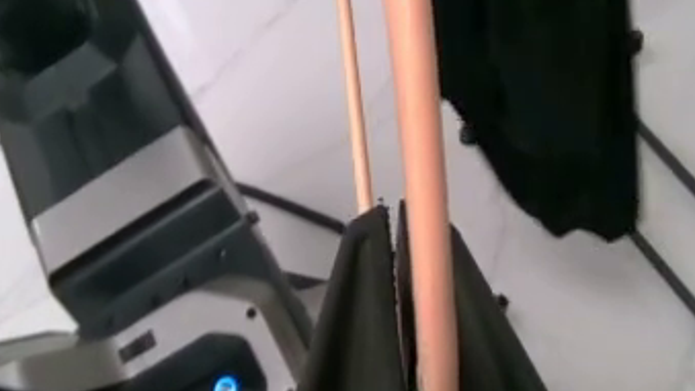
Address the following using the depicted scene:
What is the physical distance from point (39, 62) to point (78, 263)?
0.571 feet

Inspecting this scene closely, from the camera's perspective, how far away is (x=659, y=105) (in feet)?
4.10

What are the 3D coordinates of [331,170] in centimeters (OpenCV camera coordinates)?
(-3.2, -4.4, 127.9)

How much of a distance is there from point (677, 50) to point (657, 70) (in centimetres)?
6.3

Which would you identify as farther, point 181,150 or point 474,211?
point 474,211

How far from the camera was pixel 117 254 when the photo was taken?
45.2 centimetres

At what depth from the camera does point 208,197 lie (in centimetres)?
45.5

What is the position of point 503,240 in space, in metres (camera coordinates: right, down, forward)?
(0.273, 0.081, 1.169)

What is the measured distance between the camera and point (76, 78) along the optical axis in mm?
526

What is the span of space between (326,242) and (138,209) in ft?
2.52

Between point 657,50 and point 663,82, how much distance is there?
0.08 metres

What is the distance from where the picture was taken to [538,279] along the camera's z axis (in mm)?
1129

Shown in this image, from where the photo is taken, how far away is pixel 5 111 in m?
0.54

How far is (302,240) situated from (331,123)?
25.1 centimetres

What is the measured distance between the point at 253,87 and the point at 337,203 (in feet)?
1.09

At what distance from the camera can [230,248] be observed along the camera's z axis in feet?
1.52

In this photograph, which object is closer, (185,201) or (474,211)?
(185,201)

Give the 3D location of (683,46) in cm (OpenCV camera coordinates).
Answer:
(64.5, -28.5, 130.1)

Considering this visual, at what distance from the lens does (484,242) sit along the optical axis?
1171 mm

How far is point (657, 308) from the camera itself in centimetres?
107.8
